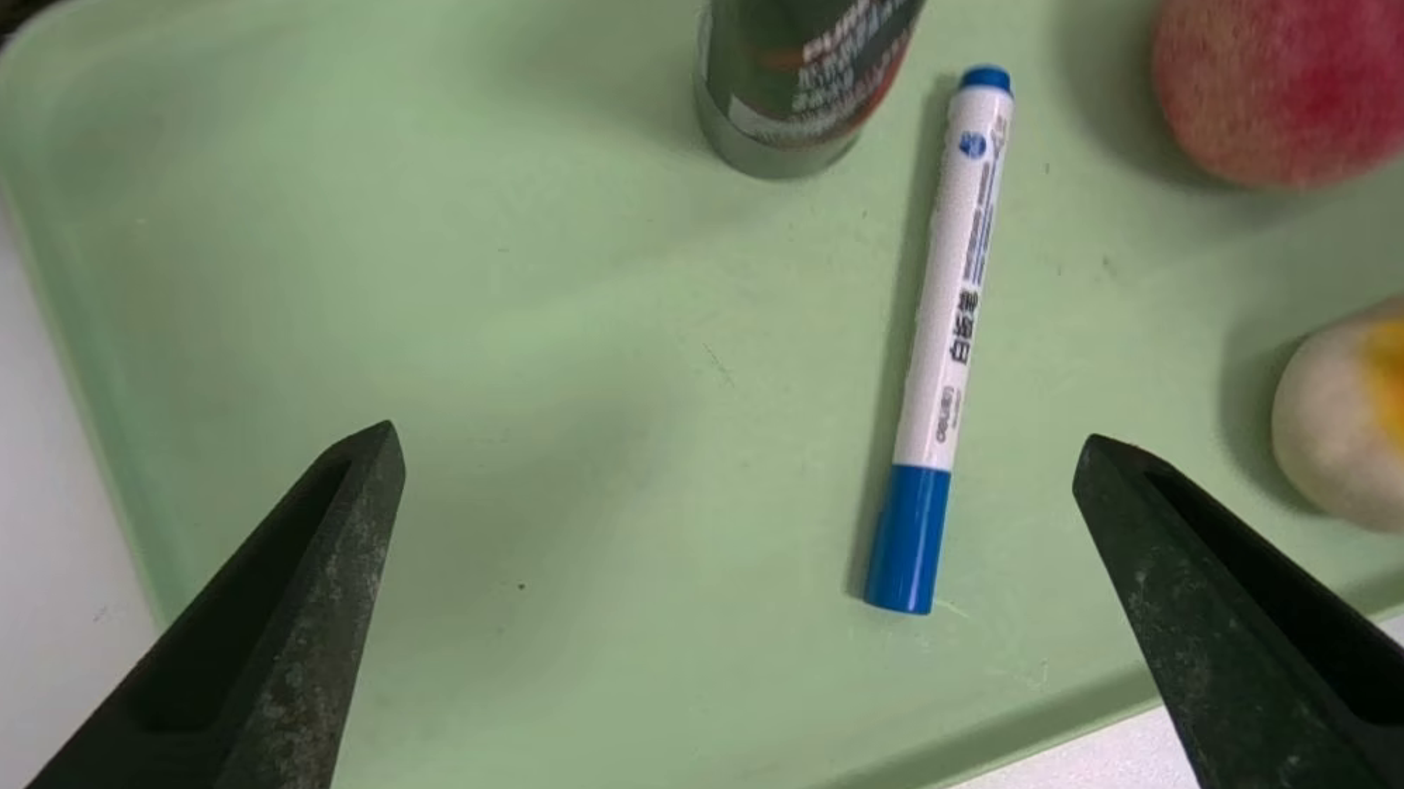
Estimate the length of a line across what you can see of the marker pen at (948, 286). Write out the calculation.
Actual size ≈ 14.3 cm
Endpoints: (895, 611), (985, 67)
Size in the image = √((985 - 895)² + (611 - 67)²) = 551 px
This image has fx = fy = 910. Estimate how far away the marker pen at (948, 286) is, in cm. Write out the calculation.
Depth = focal length · actual size / size in the image = 910 · 14.3 / 551 = 23.6 cm
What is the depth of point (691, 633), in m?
0.247
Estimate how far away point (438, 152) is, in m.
0.246
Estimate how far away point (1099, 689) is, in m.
0.249
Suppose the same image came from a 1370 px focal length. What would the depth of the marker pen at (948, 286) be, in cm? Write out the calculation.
Depth = focal length · actual size / size in the image = 1370 · 14.3 / 551 = 35.6 cm
